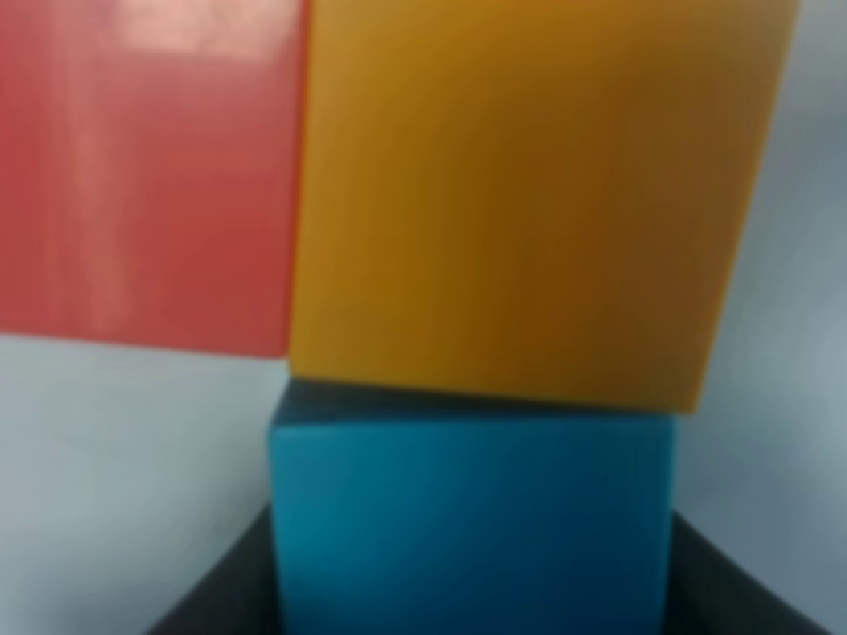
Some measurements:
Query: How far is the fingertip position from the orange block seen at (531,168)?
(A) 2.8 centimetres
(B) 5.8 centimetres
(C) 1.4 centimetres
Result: B
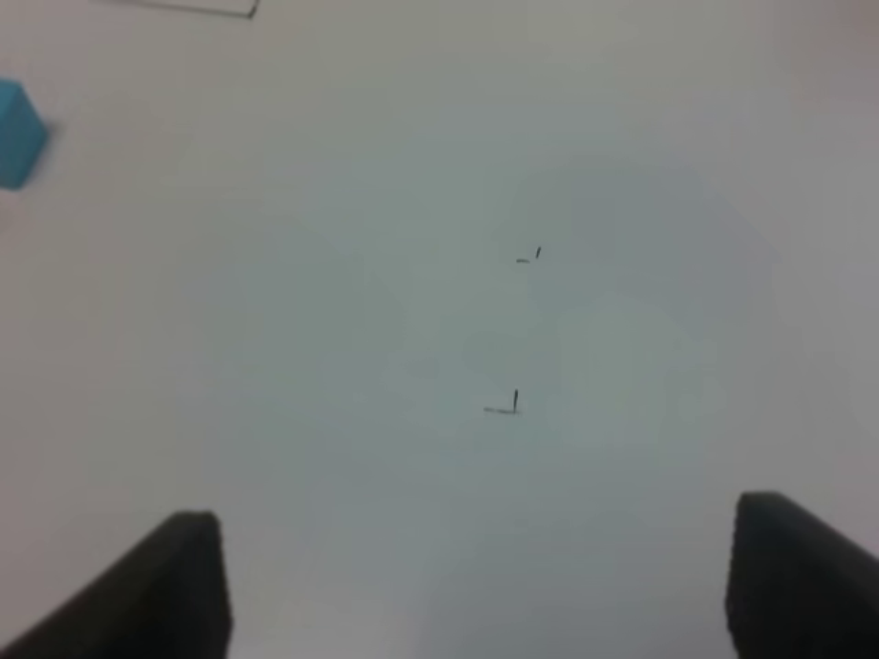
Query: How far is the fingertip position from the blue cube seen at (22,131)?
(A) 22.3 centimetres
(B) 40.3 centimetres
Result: B
